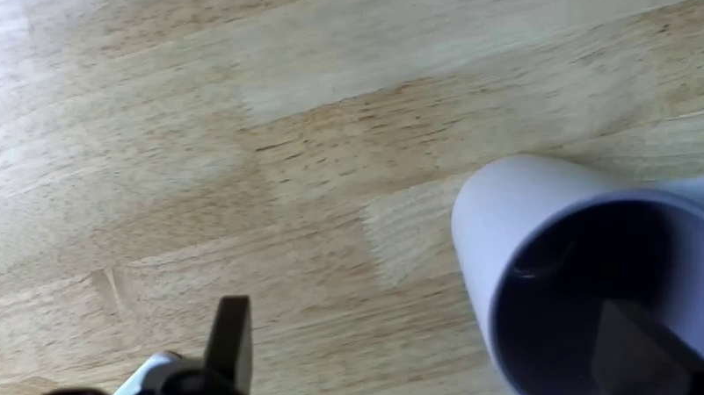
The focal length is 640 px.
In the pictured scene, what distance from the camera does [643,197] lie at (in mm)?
203

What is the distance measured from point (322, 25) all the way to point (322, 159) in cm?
6.4

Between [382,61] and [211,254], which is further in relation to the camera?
[211,254]

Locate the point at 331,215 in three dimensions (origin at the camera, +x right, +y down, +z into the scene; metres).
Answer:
(-0.011, 0.010, 0.335)

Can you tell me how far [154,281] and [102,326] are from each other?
0.042 m

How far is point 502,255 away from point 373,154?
12.6cm

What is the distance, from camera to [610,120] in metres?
0.325

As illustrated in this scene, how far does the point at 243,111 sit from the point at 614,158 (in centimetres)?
18.5

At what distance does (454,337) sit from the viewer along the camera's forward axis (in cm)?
34.9

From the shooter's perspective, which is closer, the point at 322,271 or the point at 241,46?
the point at 241,46

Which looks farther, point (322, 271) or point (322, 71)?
point (322, 271)

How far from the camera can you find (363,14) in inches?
12.35

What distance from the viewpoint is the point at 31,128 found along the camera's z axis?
1.064 ft

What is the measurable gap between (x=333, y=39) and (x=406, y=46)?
35mm

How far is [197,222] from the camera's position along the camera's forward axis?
1.099ft

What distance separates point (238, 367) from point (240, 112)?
21.4 centimetres

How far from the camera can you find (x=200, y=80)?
320mm

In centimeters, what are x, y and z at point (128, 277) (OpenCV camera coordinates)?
(-12.2, 4.4, 34.2)

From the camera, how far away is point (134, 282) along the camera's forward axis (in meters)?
0.342

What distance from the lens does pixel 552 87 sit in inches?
12.65

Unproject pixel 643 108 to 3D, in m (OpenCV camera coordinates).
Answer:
(0.139, -0.042, 0.324)
